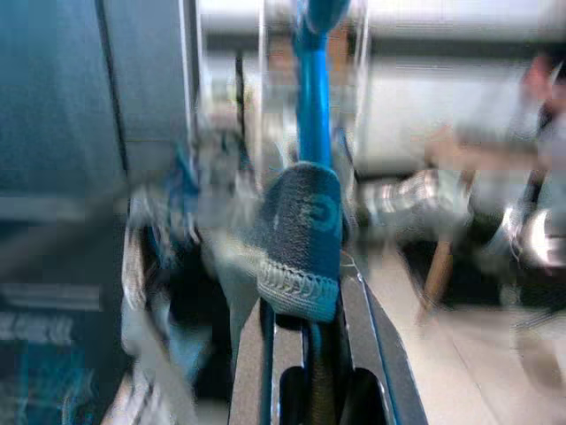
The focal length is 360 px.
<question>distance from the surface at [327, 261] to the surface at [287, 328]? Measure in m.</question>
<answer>0.016 metres</answer>
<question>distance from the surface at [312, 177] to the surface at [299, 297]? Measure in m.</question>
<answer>0.027 metres</answer>
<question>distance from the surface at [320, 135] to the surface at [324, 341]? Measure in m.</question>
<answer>0.050 metres</answer>
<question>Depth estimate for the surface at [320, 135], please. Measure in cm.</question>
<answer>9.4 centimetres</answer>
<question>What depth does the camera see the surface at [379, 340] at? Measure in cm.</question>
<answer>7.6 centimetres</answer>
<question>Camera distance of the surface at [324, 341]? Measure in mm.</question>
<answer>74 millimetres</answer>
